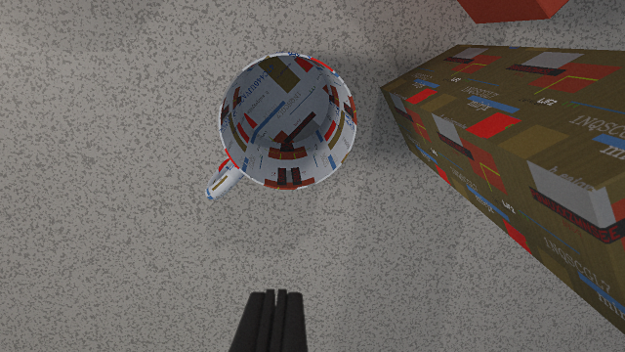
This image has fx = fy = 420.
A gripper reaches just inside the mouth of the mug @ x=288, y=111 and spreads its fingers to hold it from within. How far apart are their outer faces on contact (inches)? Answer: 3.0
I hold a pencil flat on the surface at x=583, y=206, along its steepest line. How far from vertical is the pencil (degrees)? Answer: 0
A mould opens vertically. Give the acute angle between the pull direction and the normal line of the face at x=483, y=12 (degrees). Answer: 90
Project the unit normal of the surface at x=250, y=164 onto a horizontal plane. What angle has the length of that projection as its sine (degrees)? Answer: 89
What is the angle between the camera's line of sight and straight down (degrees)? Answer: 19
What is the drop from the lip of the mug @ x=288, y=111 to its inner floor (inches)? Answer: 3.7
